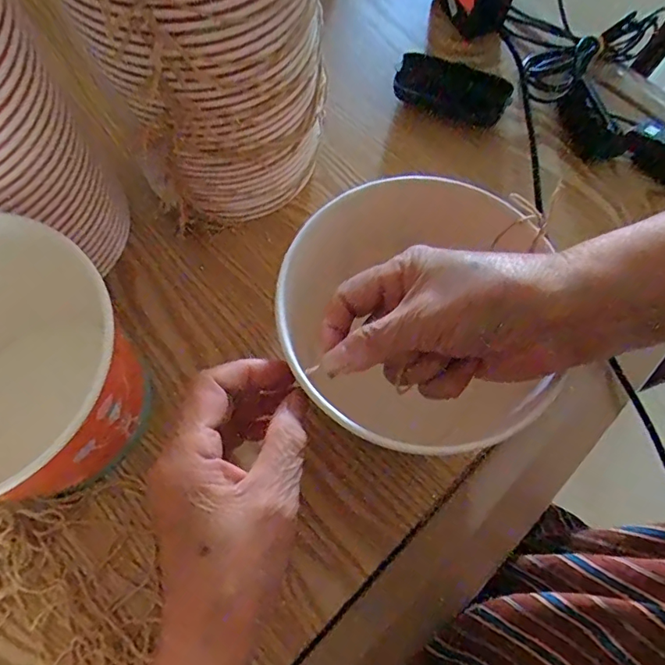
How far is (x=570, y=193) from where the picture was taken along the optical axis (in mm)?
477

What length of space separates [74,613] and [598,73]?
0.665 meters

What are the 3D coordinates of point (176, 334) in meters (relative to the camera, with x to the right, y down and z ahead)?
(-0.128, 0.002, 0.409)

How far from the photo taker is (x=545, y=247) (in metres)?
0.292

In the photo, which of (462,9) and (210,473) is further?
(462,9)

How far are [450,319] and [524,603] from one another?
0.190 metres

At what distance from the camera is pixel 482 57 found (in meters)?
0.517

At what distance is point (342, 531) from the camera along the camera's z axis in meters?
0.358

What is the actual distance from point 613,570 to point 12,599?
15.22 inches

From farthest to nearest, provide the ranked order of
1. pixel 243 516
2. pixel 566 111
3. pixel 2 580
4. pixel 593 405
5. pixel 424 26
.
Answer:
pixel 424 26, pixel 566 111, pixel 593 405, pixel 2 580, pixel 243 516

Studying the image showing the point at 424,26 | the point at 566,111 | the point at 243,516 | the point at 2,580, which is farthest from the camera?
the point at 424,26

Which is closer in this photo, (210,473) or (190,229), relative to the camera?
(210,473)

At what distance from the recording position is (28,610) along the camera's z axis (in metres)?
0.332

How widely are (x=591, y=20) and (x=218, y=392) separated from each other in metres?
0.814

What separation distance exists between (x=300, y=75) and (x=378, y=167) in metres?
0.148

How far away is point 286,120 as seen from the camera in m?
0.363

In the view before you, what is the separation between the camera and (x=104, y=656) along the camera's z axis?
32.0 centimetres

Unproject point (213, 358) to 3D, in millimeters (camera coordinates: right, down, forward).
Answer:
(-96, 21, 405)

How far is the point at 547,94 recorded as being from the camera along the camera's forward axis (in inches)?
19.68

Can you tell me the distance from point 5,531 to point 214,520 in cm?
21.9

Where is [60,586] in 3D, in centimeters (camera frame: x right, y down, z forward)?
(-18.3, 17.1, 33.6)

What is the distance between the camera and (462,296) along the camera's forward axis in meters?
0.236
